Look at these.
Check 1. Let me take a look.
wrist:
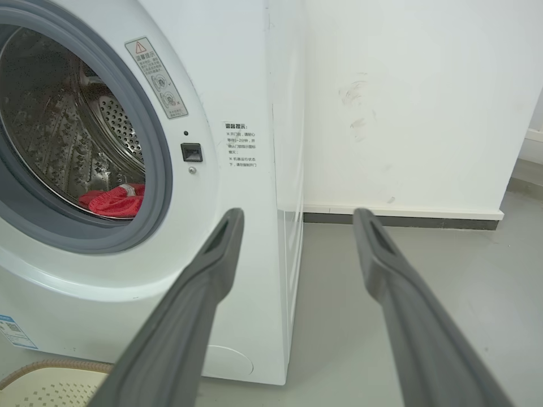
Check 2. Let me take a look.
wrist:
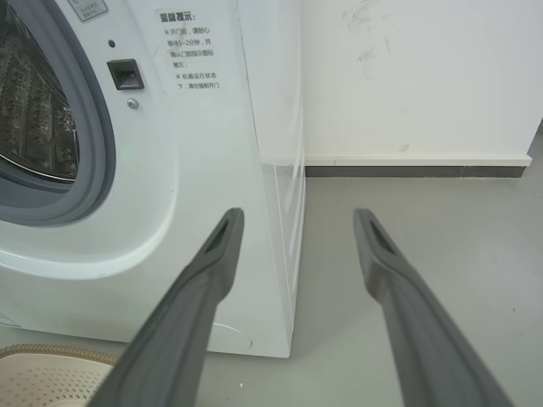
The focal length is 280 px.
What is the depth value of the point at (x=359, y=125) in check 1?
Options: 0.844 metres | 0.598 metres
0.844 metres
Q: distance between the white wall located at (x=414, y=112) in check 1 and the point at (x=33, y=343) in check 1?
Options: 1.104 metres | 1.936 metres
1.104 metres
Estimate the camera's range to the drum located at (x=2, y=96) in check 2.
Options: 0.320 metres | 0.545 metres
0.545 metres
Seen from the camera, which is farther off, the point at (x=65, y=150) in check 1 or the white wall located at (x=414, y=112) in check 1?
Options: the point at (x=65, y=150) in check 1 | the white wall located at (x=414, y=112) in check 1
the white wall located at (x=414, y=112) in check 1
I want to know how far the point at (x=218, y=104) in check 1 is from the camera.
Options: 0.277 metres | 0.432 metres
0.277 metres
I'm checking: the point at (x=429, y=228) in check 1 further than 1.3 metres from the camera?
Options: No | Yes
No
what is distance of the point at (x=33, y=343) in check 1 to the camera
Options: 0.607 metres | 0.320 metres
0.607 metres
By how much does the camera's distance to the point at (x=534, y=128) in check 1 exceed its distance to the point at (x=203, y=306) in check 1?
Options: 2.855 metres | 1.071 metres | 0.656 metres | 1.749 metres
1.071 metres
